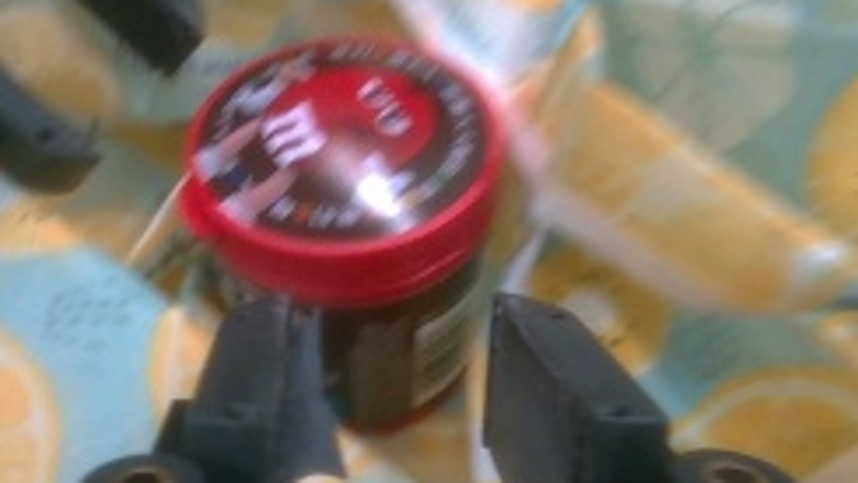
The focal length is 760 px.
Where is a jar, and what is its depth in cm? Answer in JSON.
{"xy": [344, 138], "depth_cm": 15.0}
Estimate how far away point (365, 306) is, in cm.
14.6
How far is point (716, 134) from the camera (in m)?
0.141
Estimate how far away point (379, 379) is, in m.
0.166
